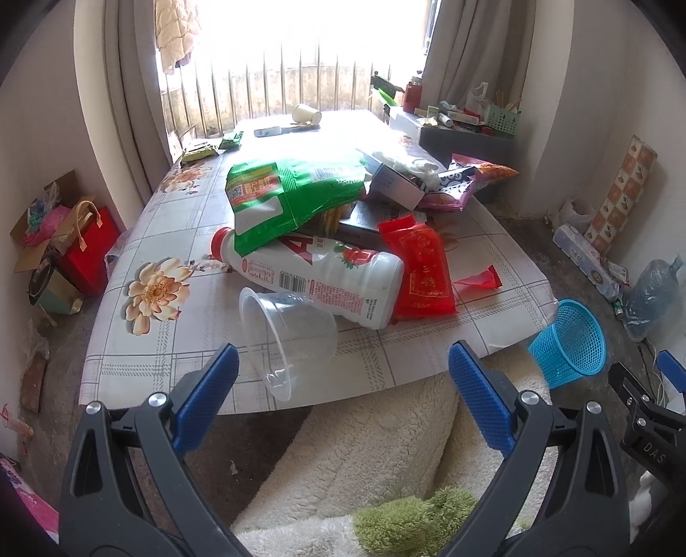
Input: The white bottle at [326, 274] — depth? (in cm)
Output: 21
Input: How far back from the lens is the paper cup at [307, 114]? (in cm)
Output: 77
Input: Quick one: depth of the green bag at [283, 193]? (in cm)
Output: 23
Input: Quick check: how far is the torn red wrapper at [478, 281] from the green bag at [283, 193]? (in cm)
Output: 23
Input: What depth does the camera see the low table at [142, 360] at? (in cm)
Output: 20
Input: At what distance from the camera does the torn red wrapper at [478, 281] appear? (in cm)
Output: 28
